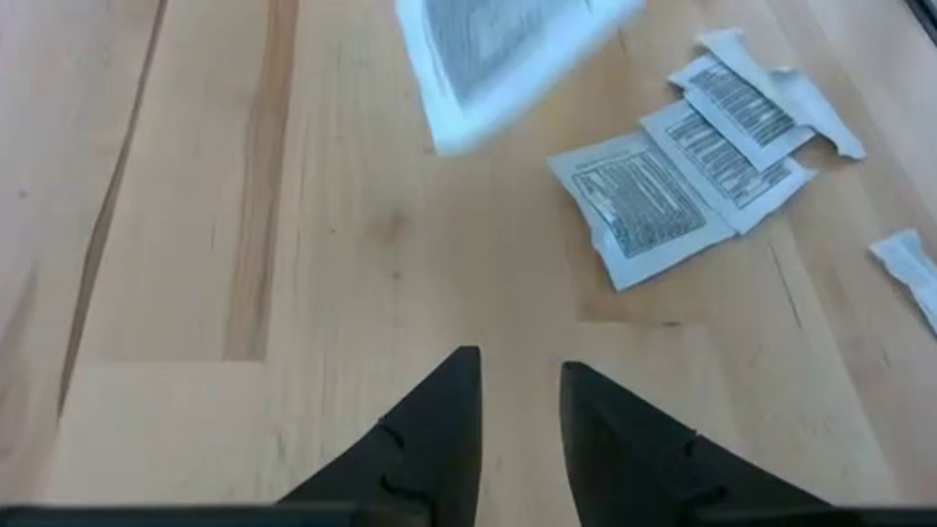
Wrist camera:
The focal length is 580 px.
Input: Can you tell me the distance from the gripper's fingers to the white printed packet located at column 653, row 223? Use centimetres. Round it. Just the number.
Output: 10
